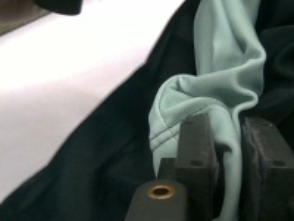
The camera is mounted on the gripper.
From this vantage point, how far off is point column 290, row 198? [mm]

70 millimeters

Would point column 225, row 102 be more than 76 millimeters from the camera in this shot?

Yes

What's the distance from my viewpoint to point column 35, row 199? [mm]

180 millimeters

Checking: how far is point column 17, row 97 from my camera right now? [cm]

28.1 centimeters

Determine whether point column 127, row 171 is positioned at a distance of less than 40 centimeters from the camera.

Yes

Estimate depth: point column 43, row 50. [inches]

13.6 inches

